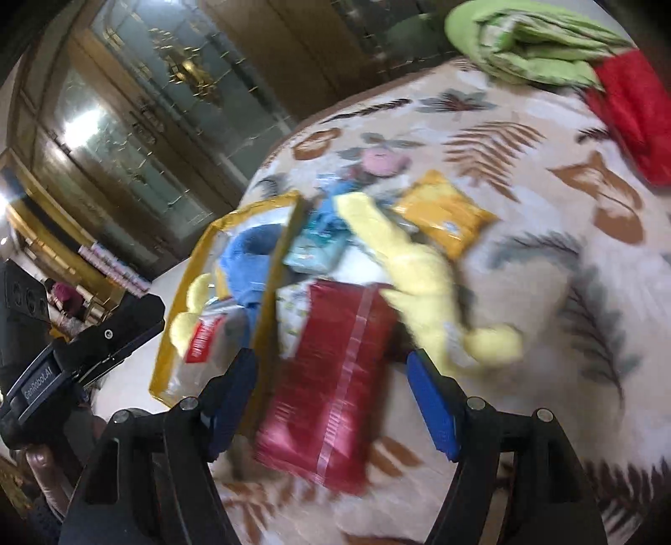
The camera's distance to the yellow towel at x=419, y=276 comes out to sixteen centimetres.
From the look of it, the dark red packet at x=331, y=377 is seventeen centimetres from the camera.
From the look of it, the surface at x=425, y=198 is twenty-one centimetres from the camera.
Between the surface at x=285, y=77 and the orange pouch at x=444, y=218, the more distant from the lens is the surface at x=285, y=77.
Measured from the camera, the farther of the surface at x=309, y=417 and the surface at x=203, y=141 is the surface at x=203, y=141.
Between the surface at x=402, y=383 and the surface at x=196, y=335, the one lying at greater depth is the surface at x=196, y=335.
